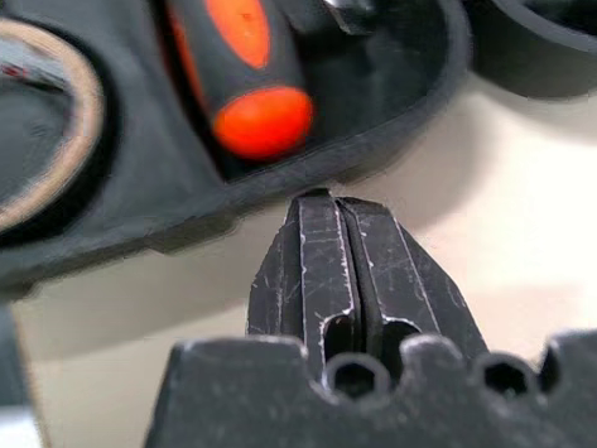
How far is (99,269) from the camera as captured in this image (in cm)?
12.0

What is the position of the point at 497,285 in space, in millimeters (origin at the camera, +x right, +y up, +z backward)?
(46, -14, -117)

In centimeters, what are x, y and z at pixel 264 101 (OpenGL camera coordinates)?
(-0.7, 2.7, -10.7)

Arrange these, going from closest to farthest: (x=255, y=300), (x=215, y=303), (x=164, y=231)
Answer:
(x=255, y=300) → (x=164, y=231) → (x=215, y=303)

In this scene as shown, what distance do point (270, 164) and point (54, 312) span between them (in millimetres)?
61

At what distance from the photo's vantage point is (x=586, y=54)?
0.381 ft

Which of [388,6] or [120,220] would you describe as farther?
[388,6]

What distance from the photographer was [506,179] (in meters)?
0.12

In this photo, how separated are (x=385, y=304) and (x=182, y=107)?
7.2 cm

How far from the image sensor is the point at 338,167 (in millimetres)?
95

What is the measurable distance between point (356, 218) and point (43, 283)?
79 millimetres

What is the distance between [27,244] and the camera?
0.326 feet

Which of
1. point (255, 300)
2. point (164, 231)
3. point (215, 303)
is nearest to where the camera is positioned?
point (255, 300)

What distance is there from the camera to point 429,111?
0.331 ft

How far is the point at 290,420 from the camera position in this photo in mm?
45

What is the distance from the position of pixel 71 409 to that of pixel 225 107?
7.3 cm

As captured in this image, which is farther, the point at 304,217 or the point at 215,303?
the point at 215,303

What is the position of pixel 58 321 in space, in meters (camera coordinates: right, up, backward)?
(-0.055, -0.022, -0.116)

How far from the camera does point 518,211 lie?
0.12 m

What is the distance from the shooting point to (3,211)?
9.9 cm

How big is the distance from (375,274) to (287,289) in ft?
0.04

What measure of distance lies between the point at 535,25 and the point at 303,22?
56 mm

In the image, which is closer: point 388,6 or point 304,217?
point 304,217
